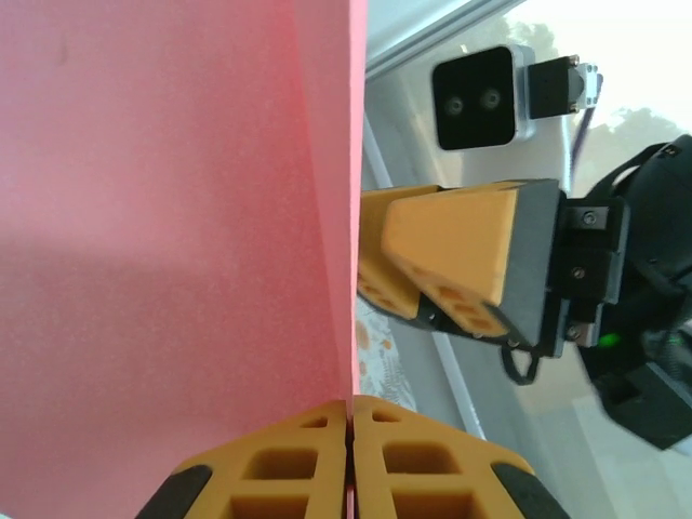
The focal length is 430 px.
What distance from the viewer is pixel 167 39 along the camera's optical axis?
0.127m

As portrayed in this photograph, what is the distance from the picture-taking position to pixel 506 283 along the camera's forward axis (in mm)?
124

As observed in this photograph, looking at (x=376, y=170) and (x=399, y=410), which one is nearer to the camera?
(x=399, y=410)

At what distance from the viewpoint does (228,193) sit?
131mm

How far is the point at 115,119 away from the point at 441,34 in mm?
779

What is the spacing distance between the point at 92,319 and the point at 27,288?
24 mm

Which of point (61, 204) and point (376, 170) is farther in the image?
point (376, 170)

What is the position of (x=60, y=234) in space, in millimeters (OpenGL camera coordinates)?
(-92, 8, -138)

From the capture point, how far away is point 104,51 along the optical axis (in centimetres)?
12.9

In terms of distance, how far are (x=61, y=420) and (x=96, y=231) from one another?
69 millimetres

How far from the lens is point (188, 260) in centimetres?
13.5

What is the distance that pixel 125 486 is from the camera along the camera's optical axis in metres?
0.151

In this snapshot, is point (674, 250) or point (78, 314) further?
point (674, 250)

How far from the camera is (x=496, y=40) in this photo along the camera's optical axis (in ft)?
2.478

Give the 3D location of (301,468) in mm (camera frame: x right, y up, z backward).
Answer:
(-7, -36, -72)

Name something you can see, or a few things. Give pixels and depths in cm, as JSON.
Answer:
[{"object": "paper", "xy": [173, 216], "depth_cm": 13.4}]

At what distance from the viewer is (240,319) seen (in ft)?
0.446

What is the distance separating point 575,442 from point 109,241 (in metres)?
0.805
